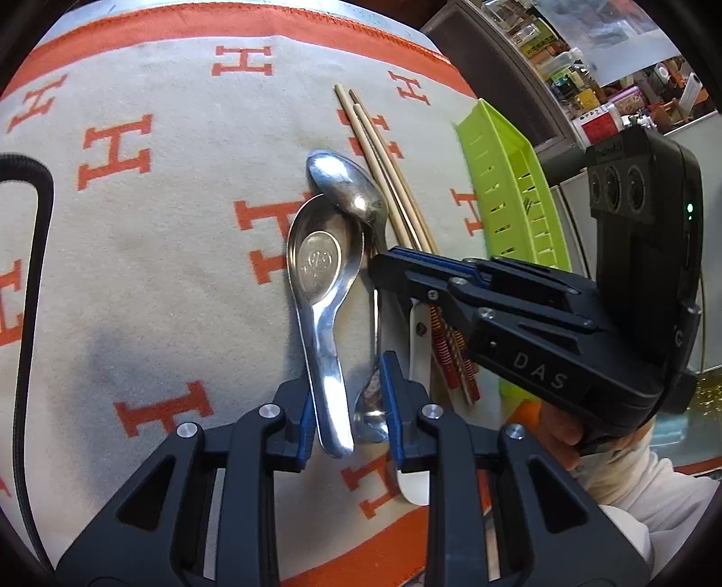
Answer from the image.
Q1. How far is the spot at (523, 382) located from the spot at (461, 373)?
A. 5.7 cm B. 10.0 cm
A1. B.

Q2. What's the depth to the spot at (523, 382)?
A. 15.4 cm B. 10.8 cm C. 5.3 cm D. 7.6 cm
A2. D.

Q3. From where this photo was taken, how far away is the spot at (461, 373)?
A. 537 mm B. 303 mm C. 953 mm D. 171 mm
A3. D.

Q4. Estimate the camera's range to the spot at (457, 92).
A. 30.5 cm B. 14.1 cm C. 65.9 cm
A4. A.

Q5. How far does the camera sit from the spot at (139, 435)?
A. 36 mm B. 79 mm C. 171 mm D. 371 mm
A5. B.

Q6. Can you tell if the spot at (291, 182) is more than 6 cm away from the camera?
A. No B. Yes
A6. B.

